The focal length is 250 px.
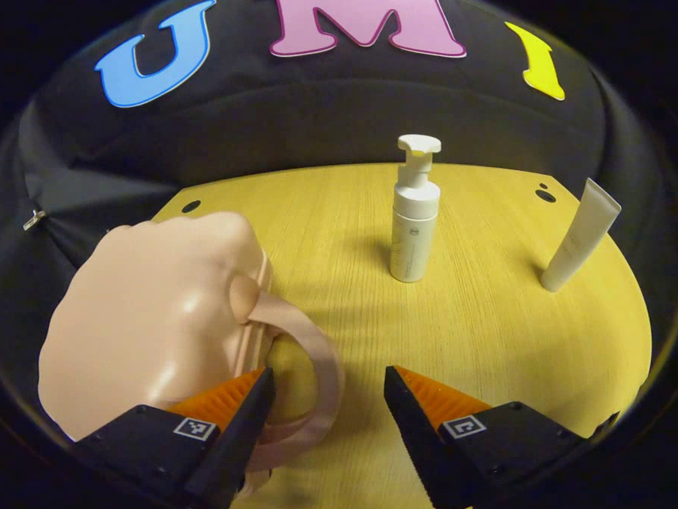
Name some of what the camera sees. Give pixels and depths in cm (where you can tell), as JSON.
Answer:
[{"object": "yellow wood-grain counter", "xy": [486, 326], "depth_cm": 23.4}, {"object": "single pink suitcase", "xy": [147, 326]}]

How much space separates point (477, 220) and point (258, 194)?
0.45 metres

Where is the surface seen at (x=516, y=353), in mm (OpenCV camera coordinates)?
(208, 126, 200)

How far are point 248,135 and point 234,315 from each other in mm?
494

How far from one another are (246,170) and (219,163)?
0.08 m

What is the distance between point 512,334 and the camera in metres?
0.22

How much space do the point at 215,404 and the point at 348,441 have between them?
6.29 inches

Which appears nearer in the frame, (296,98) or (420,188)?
(420,188)

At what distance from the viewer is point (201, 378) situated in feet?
0.36

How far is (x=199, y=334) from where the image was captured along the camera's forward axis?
0.12 m

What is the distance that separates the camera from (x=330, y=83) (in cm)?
36.0

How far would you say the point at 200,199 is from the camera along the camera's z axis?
21.40 inches

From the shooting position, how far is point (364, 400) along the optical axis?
19.5 cm

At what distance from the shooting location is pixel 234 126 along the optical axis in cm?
43.8

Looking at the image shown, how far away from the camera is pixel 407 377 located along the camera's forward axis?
120 millimetres

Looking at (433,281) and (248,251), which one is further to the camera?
(433,281)

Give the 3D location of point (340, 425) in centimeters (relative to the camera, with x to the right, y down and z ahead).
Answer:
(0.4, 18.5, 17.7)

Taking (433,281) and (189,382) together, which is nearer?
(189,382)
